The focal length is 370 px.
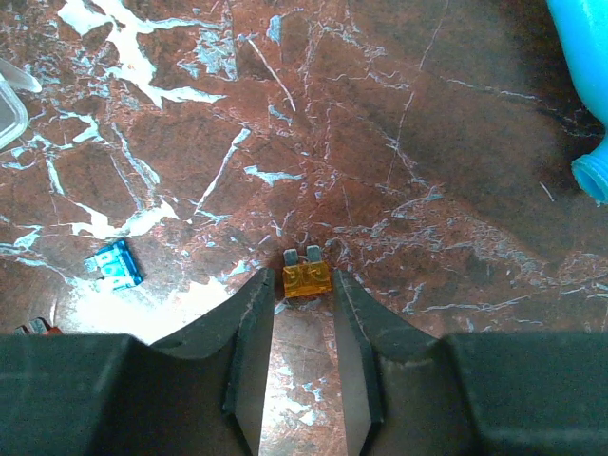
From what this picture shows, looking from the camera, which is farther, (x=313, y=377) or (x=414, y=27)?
(x=313, y=377)

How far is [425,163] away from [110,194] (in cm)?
12.4

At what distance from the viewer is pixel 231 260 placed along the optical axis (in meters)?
0.151

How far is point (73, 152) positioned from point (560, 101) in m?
0.188

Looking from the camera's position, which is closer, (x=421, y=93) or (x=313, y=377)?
(x=421, y=93)

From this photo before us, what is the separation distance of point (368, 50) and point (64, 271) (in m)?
0.148

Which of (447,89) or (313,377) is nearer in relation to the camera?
(447,89)

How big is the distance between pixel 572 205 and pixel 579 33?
63mm

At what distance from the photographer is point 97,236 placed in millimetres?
149

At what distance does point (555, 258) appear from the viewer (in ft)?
0.498

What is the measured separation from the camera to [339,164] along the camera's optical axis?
14.4cm

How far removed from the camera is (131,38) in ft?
0.444

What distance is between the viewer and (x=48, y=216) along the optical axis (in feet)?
0.483

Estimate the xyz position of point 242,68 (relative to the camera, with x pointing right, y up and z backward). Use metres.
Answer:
(-0.024, 0.060, -0.138)

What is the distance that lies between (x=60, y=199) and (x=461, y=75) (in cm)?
16.2

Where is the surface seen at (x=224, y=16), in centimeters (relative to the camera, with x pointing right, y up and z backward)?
(-3.0, 7.8, -13.4)

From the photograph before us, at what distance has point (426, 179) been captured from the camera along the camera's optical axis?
0.477ft

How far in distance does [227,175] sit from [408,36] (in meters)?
0.085

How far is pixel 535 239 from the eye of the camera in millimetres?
150

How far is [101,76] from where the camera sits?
5.42 inches

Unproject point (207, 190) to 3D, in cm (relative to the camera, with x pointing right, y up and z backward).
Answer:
(-3.9, 1.6, -14.6)
